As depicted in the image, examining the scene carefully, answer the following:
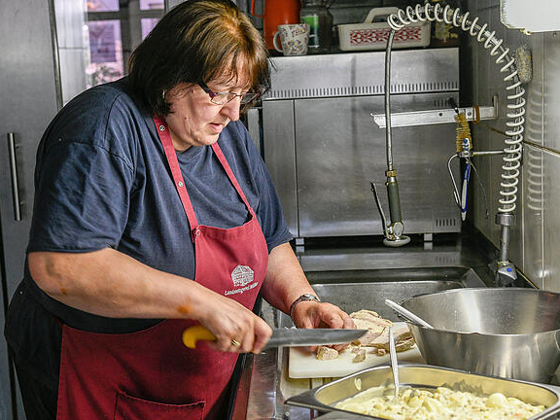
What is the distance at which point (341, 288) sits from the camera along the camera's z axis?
2.10 m

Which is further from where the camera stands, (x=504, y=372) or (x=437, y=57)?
(x=437, y=57)

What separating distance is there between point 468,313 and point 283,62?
116cm

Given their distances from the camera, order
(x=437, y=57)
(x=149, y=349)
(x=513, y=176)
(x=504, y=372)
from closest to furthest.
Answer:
(x=504, y=372), (x=149, y=349), (x=513, y=176), (x=437, y=57)

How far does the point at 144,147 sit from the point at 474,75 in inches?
53.6

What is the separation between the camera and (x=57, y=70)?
2.63m

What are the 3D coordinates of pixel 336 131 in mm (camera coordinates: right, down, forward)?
(176, -242, 2431)

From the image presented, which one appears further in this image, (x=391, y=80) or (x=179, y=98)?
(x=391, y=80)

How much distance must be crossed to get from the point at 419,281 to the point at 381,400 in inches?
36.2

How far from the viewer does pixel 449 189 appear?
242 cm

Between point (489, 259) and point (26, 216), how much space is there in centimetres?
152

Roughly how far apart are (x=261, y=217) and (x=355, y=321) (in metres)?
0.32

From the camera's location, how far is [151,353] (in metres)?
1.48

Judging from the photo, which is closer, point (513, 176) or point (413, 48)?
point (513, 176)

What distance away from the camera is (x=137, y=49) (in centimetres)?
142

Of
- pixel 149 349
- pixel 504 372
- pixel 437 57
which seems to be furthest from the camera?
pixel 437 57

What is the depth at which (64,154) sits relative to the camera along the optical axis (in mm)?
1275

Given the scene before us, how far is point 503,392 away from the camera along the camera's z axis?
118 cm

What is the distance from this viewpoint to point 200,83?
135 centimetres

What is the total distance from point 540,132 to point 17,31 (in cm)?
172

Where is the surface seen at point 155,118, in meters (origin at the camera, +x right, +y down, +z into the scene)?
(-0.23, -0.17, 1.44)

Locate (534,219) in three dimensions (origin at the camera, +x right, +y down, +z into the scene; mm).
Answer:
(566, 21, 1765)

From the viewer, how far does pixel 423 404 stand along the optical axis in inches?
45.8
